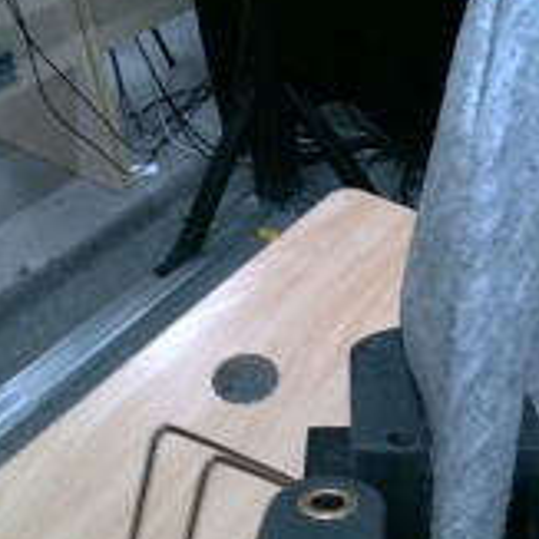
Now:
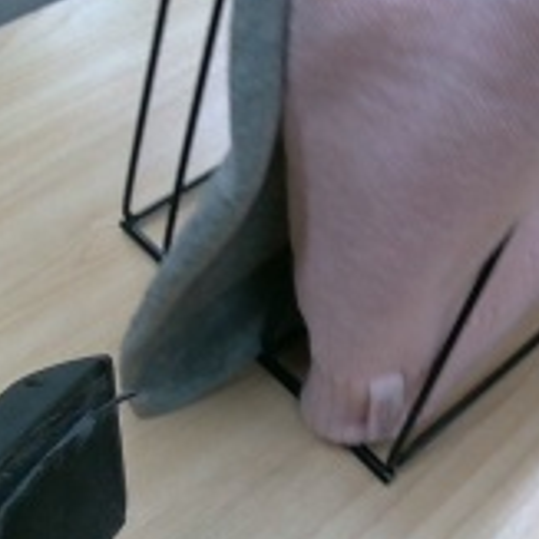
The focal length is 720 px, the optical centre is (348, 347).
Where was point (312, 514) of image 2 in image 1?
out of view
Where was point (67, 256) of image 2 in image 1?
out of view
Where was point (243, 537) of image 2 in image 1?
out of view
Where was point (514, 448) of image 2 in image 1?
out of view
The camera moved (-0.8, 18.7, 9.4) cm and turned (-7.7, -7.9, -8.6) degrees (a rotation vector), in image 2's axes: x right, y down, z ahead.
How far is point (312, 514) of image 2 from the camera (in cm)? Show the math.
In image 1: out of view, so can't triangulate
Depth: about 22.8 cm
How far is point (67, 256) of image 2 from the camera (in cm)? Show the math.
In image 1: out of view, so can't triangulate
Depth: about 29.4 cm
